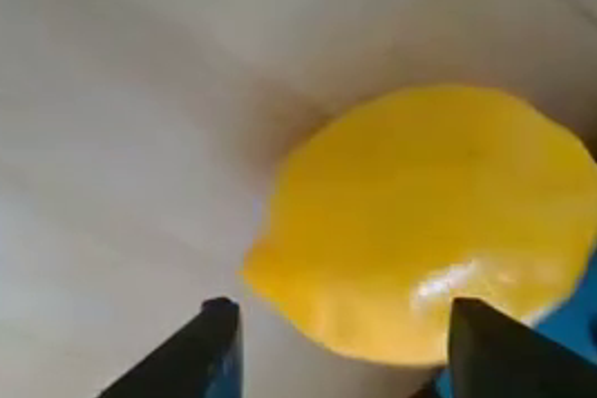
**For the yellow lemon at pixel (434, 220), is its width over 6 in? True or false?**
False

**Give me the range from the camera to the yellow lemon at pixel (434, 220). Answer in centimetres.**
12.9 cm

